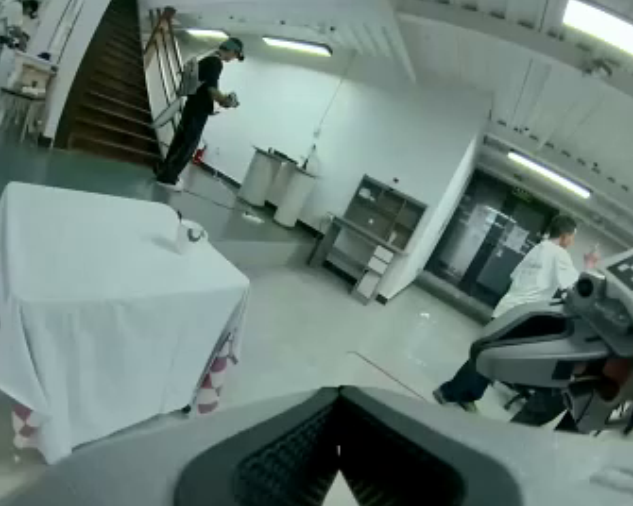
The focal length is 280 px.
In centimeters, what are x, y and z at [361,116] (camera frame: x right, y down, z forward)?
(58.8, -185.0, 358.2)

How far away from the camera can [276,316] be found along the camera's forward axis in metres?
2.193

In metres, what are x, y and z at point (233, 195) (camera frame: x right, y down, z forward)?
(-1.197, -0.823, 4.010)

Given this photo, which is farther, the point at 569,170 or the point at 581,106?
the point at 569,170

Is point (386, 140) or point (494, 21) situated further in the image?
point (386, 140)

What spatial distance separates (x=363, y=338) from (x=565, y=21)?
3.071m

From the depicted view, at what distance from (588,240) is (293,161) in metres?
5.351

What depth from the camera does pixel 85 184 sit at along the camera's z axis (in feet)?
6.481

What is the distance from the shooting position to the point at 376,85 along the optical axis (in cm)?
347.0

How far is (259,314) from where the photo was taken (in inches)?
83.69

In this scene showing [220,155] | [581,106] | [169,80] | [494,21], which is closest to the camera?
[494,21]

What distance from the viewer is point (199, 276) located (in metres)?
0.814

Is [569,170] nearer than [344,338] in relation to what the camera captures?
No

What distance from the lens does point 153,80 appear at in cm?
406.7

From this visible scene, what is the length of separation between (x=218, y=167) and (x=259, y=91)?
1.482 m

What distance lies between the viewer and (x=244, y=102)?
456.2 cm

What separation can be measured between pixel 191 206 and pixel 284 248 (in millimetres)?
1031

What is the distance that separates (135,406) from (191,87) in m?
2.998

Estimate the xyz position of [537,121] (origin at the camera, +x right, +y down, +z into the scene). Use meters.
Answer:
(2.732, -1.661, 2.777)

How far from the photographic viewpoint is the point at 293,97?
161.01 inches

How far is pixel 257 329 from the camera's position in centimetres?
193.0

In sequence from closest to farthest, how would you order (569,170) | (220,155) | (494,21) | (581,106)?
(494,21) < (581,106) < (569,170) < (220,155)

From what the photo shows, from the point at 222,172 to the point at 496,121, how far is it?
175.57 inches
